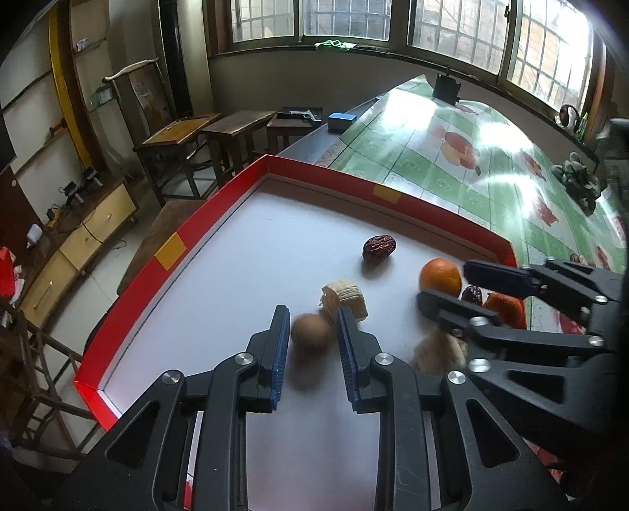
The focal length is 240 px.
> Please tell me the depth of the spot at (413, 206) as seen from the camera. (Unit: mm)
203 mm
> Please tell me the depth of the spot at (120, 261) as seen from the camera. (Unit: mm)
1100 mm
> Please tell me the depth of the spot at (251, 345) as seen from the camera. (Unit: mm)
91 mm
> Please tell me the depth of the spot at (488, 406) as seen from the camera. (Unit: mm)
49 mm
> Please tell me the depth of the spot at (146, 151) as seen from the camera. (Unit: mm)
1075 mm
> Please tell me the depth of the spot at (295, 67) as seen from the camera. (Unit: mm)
1172 mm
